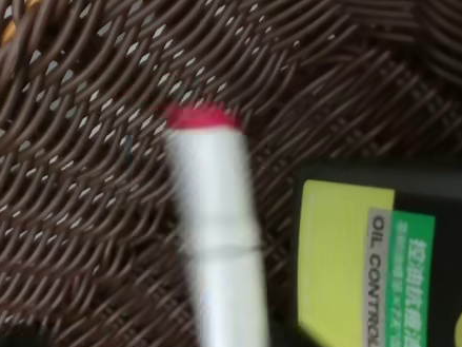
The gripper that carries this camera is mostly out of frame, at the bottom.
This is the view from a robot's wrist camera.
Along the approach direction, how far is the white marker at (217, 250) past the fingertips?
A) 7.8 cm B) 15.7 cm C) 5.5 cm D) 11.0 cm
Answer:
C
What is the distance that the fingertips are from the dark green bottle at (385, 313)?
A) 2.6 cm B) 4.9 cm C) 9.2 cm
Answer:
B
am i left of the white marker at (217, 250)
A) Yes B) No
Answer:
A
